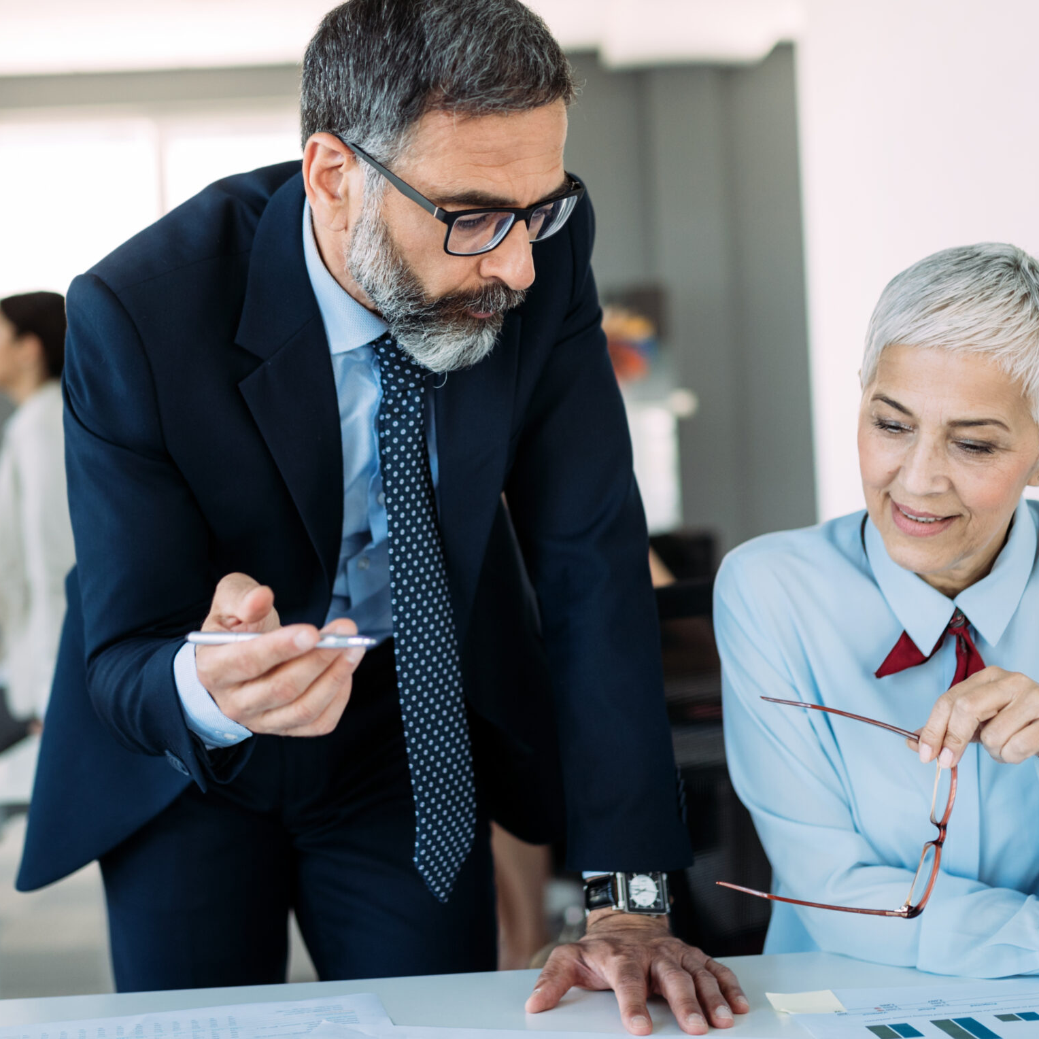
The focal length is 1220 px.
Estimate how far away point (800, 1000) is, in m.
1.01
